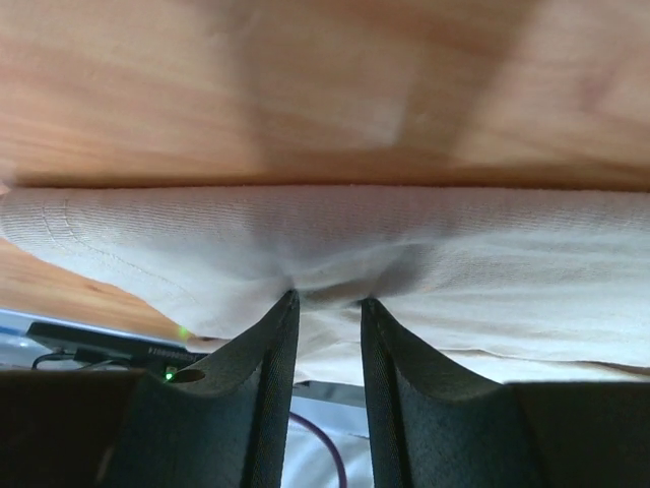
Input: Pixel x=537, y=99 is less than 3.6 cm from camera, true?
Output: No.
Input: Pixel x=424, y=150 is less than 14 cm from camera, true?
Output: Yes.
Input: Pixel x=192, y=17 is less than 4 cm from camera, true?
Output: No.
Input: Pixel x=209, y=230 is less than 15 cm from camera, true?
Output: Yes.
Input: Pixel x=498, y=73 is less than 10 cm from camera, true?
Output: Yes.
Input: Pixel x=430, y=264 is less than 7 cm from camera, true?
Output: No.
